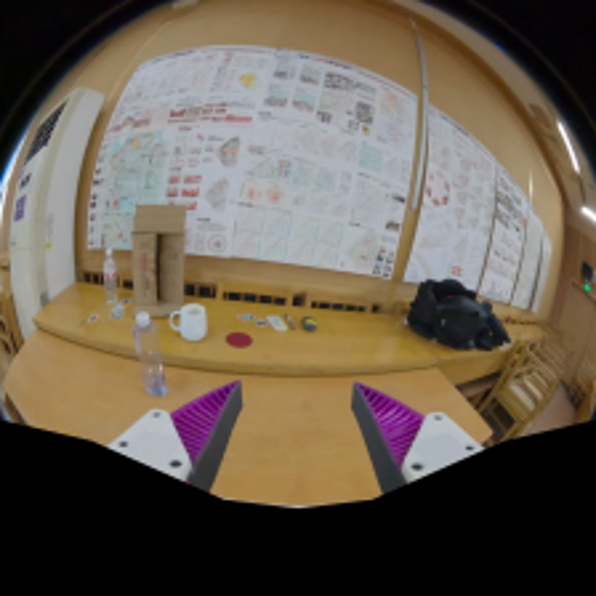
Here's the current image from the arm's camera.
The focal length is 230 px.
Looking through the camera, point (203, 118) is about 734 mm away.
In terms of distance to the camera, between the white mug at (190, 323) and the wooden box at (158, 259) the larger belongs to the wooden box.
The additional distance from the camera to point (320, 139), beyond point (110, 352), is 318 mm.
